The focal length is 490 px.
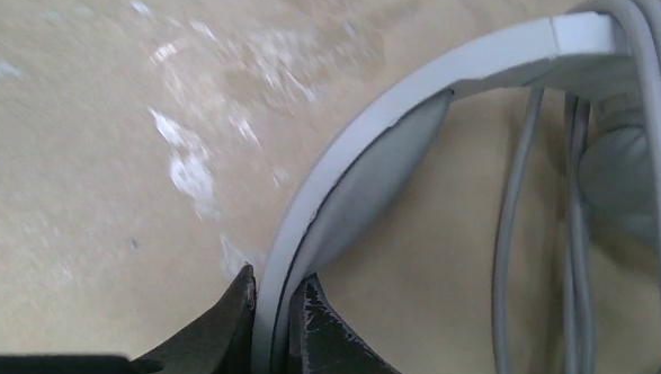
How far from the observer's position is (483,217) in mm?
177

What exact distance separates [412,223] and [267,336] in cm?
8.9

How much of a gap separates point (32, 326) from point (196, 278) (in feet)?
0.20

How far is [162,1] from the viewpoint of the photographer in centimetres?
16.5

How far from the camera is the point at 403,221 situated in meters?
0.17

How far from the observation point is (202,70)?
16.6cm

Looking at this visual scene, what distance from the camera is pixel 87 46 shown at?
16.2 cm

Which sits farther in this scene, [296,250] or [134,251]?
[134,251]

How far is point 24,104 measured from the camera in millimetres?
160

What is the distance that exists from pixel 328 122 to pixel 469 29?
0.06 metres

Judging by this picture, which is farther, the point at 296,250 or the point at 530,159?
the point at 530,159

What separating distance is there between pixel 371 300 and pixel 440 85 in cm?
8.9

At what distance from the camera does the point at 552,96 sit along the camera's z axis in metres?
0.18

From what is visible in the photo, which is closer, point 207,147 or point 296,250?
point 296,250

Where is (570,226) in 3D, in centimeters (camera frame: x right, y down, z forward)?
(8.3, 1.4, 17.1)

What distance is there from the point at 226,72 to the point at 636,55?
119mm

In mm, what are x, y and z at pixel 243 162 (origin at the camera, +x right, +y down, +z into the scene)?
(-30, -8, 168)

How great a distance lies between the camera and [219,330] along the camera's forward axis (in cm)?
9.2

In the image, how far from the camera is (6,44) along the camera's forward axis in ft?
0.52

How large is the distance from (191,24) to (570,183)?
0.14m

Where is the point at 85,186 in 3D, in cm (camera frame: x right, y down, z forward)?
(-8.5, 0.0, 16.3)
